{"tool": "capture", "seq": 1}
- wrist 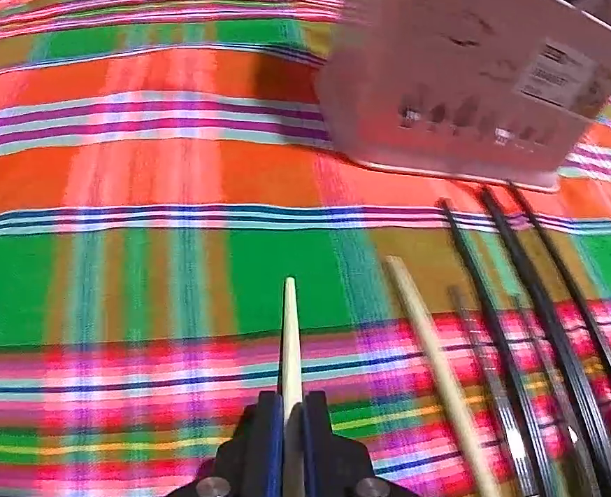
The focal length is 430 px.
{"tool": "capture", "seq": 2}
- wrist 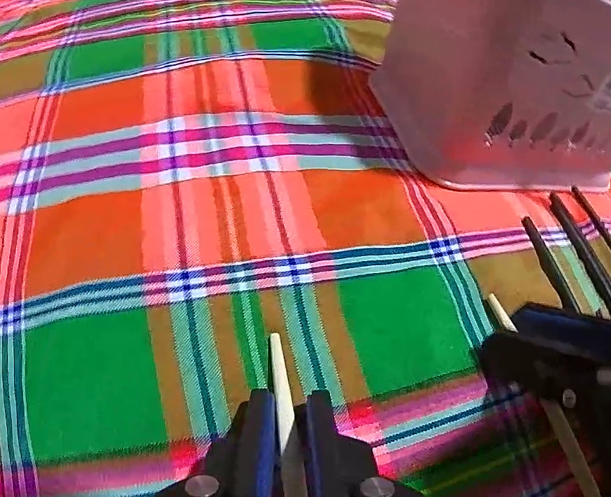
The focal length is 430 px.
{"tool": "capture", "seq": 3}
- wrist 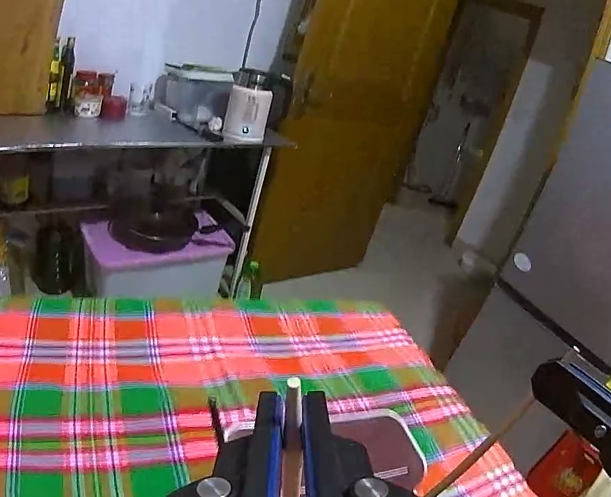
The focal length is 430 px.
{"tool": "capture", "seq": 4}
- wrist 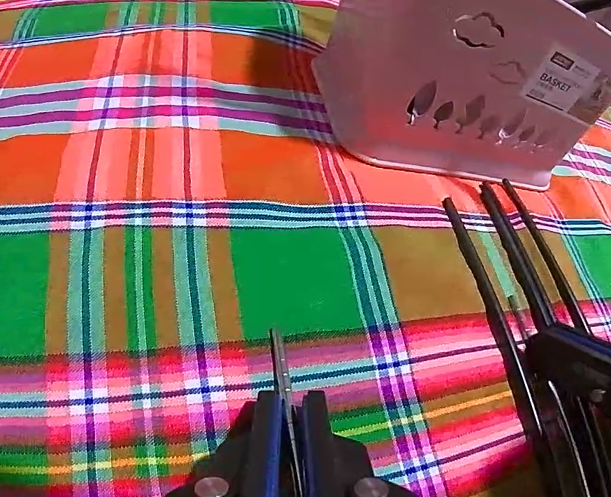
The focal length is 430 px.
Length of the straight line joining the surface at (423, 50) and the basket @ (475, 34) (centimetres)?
2.4 cm

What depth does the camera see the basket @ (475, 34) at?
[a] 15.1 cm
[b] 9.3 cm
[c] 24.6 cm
[a]

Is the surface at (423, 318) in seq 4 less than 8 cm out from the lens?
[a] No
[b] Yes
[a]

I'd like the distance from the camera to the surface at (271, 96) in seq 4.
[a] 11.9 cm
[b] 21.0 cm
[b]

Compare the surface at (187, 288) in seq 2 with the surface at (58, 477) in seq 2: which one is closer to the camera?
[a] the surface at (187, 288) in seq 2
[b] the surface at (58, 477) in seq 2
[b]

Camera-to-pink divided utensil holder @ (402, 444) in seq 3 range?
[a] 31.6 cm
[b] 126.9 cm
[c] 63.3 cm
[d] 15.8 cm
[a]

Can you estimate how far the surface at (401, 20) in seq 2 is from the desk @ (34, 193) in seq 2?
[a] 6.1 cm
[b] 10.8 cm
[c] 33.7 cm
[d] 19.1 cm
[d]

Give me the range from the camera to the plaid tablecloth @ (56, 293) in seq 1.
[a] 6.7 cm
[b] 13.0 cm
[b]

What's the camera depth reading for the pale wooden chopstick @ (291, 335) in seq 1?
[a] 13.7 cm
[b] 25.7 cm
[a]

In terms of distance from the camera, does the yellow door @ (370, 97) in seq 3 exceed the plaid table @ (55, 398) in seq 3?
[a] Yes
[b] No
[a]

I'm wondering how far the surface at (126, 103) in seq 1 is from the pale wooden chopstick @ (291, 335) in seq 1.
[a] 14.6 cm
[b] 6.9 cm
[a]

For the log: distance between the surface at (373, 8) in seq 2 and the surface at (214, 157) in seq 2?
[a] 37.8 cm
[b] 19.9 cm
[b]

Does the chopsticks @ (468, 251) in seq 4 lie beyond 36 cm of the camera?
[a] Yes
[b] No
[b]

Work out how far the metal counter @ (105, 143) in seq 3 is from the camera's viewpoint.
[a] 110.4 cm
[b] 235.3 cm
[a]

